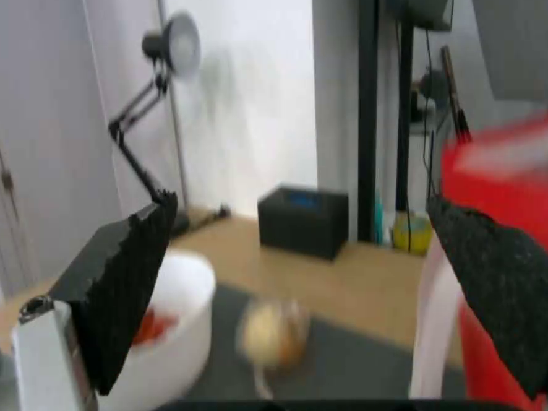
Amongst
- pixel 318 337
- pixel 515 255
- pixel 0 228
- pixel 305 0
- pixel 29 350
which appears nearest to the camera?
pixel 29 350

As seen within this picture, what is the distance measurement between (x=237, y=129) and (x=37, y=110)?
71.1 centimetres

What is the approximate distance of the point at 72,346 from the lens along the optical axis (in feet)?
0.225

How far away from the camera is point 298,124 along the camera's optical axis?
804 millimetres

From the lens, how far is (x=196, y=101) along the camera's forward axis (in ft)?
3.294

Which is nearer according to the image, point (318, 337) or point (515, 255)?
point (515, 255)

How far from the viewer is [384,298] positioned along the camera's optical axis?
1.914 feet

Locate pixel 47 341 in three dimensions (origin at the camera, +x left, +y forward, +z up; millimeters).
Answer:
(47, 63, -21)

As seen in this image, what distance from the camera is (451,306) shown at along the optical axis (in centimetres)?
16.1

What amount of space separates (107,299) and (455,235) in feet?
0.363

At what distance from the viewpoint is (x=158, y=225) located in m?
0.108

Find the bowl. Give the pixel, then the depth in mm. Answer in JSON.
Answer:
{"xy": [171, 340], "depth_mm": 388}

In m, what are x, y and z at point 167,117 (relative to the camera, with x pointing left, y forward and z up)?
(0.369, 1.052, 0.229)

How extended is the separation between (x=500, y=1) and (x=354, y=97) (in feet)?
3.046

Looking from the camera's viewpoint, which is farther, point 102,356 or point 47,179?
point 47,179

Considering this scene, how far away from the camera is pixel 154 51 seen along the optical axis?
768 mm

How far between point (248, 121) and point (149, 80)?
43.0 cm

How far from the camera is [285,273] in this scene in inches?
27.12
